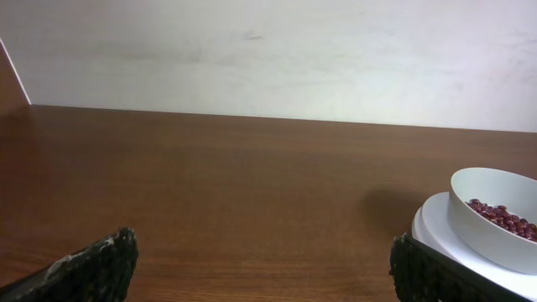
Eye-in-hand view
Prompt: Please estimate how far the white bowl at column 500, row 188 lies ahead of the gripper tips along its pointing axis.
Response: About 19.0 centimetres along the axis.

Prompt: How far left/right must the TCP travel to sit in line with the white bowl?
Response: That's 26.7 centimetres to the right.

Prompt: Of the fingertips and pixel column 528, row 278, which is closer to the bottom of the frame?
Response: Pixel column 528, row 278 is nearer the bottom of the frame than the fingertips.

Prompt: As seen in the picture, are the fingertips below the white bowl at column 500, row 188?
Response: Yes.

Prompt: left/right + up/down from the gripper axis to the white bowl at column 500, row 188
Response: Move the gripper 26.7 centimetres to the right and 10.2 centimetres down.

